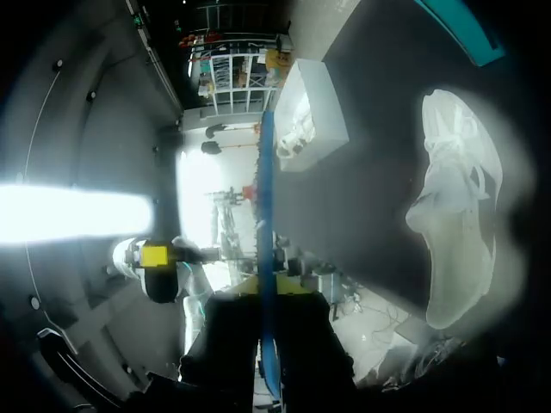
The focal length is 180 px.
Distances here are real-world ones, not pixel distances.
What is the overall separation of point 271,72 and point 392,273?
10.374 ft

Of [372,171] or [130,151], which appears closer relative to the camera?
[372,171]

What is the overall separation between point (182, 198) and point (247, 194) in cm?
188.5

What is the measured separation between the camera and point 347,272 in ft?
1.639

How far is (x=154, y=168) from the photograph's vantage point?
401.0 centimetres

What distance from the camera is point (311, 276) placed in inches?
75.13

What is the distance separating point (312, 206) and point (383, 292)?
0.455 meters

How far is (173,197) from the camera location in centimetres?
448.1

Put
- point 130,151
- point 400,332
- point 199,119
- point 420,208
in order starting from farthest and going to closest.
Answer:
point 199,119
point 130,151
point 400,332
point 420,208

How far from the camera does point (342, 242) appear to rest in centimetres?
52.4

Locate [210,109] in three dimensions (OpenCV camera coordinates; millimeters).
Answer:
(-1753, -2941, 4645)

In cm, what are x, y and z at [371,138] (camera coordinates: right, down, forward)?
(22.6, -15.4, 33.5)

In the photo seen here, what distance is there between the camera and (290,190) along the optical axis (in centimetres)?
102.0

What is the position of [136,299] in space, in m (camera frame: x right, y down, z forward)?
(-2.446, 1.682, 2.366)

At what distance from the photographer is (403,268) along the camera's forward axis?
275 millimetres

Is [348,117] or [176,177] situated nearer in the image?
[348,117]

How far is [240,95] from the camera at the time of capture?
4.202 m

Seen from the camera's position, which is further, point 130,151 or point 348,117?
point 130,151

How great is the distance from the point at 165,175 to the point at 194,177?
0.894 meters

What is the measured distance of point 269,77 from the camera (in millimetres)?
2466

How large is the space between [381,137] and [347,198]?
8.24 inches

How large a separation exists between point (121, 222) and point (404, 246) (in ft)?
11.971

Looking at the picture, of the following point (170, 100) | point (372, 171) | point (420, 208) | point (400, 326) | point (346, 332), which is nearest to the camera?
point (420, 208)
